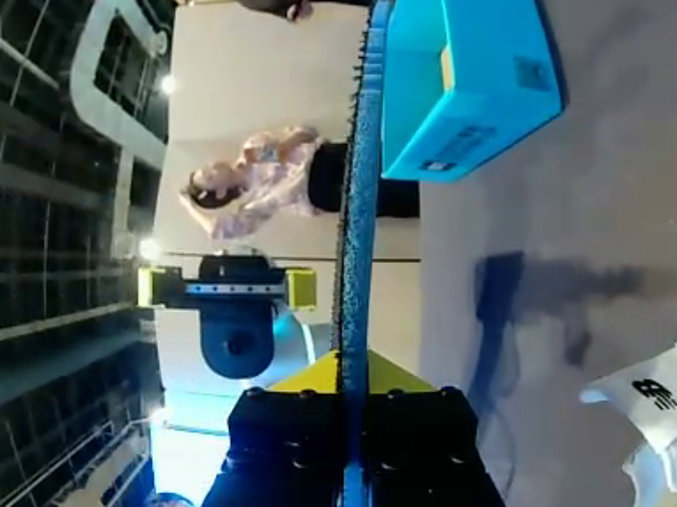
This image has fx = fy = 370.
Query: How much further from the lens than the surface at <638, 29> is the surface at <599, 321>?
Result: 97 mm
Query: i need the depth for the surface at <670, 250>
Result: 211 mm
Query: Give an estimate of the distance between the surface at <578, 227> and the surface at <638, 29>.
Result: 217 mm
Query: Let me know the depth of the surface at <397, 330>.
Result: 1922 mm
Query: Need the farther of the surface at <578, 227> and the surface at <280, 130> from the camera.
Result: the surface at <280, 130>
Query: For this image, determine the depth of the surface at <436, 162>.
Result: 575 mm
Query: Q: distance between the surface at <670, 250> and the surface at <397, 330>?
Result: 1759 mm
